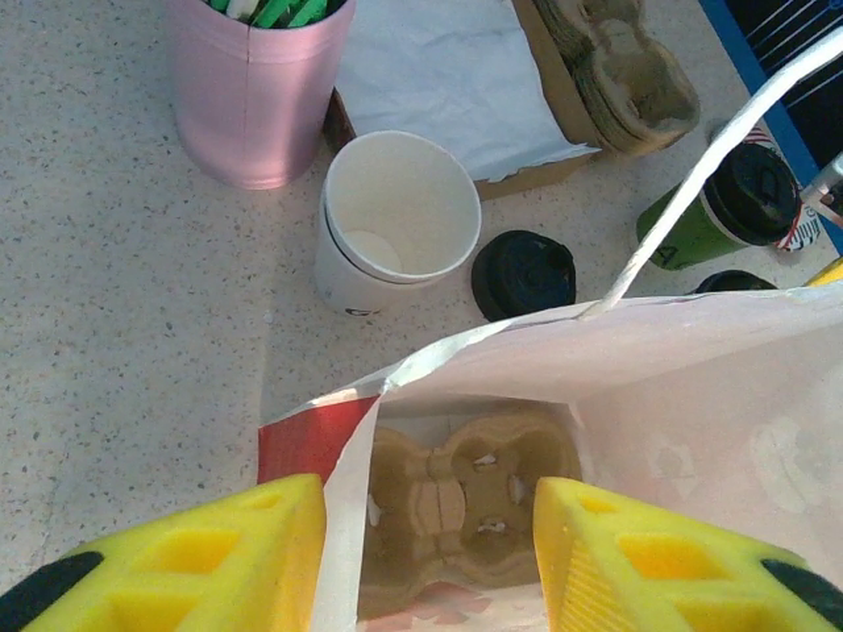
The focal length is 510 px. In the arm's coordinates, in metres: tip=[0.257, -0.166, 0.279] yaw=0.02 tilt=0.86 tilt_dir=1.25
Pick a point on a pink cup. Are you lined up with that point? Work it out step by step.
Pink cup: pixel (257, 86)
Going straight down, the gripper lands at: (280, 491)
Gap right in the image ~ -0.043 m
Gap up in the image ~ 0.210 m
Image right, in the arm's axes = (cos(yaw), sin(yaw)) = (cos(0.02), sin(0.02)) = (1.000, 0.020)
Image up, in the arm's axes = (-sin(yaw), cos(yaw)) = (-0.020, 1.000)
Move = gap right * image right + gap up * image up = -0.043 * (1.000, 0.020) + 0.210 * (-0.020, 1.000) = (-0.047, 0.209) m
Goal = tip + move = (0.257, -0.166) + (-0.047, 0.209) = (0.210, 0.043) m
Length of the move = sqrt((-0.047)**2 + 0.209**2) = 0.214 m
Lined up (within 0.02 m)? 0.214 >= 0.02, so no
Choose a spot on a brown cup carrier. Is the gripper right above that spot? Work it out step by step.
Brown cup carrier: pixel (474, 494)
Going straight down, the gripper lands at: (280, 491)
Gap right in the image ~ 0.128 m
Gap up in the image ~ -0.002 m
Image right, in the arm's axes = (cos(yaw), sin(yaw)) = (cos(0.02), sin(0.02)) = (1.000, 0.020)
Image up, in the arm's axes = (-sin(yaw), cos(yaw)) = (-0.020, 1.000)
Move = gap right * image right + gap up * image up = 0.128 * (1.000, 0.020) + (-0.002) * (-0.020, 1.000) = (0.128, 0.001) m
Goal = tip + move = (0.257, -0.166) + (0.128, 0.001) = (0.385, -0.165) m
Length of the move = sqrt(0.128**2 + 0.001**2) = 0.128 m
Lined up (within 0.02 m)? 0.128 >= 0.02, so no
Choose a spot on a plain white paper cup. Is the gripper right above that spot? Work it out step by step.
Plain white paper cup: pixel (397, 217)
Going straight down, the gripper lands at: (280, 491)
Gap right in the image ~ 0.055 m
Gap up in the image ~ 0.176 m
Image right, in the arm's axes = (cos(yaw), sin(yaw)) = (cos(0.02), sin(0.02)) = (1.000, 0.020)
Image up, in the arm's axes = (-sin(yaw), cos(yaw)) = (-0.020, 1.000)
Move = gap right * image right + gap up * image up = 0.055 * (1.000, 0.020) + 0.176 * (-0.020, 1.000) = (0.051, 0.177) m
Goal = tip + move = (0.257, -0.166) + (0.051, 0.177) = (0.308, 0.011) m
Length of the move = sqrt(0.051**2 + 0.177**2) = 0.184 m
Lined up (within 0.02 m)? 0.184 >= 0.02, so no
